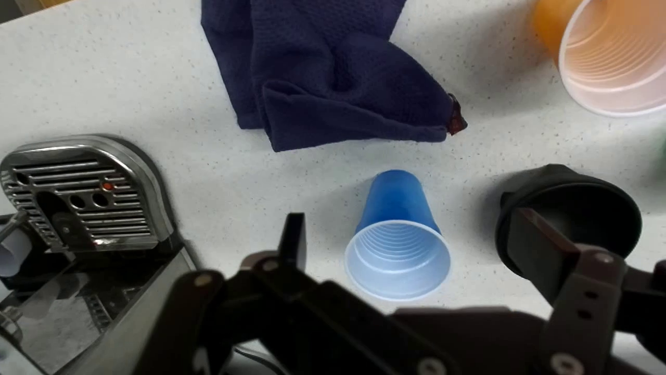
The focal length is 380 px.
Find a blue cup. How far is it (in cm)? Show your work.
Position in the image: (396, 254)
Edges: (382, 298), (423, 193)
Size in the image = √((423 - 382)² + (298 - 193)²) = 113 px
Actual size ≈ 10.6 cm
Distance from the camera = focal length · actual size / size in the image = 380 · 10.6 / 113 = 35.6 cm
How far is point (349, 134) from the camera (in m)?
0.348
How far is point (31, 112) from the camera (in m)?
0.453
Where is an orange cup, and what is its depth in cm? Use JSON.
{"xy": [602, 35], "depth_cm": 30.0}
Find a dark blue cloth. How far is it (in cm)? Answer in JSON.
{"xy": [327, 86], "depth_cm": 33.4}
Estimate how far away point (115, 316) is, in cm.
43.7
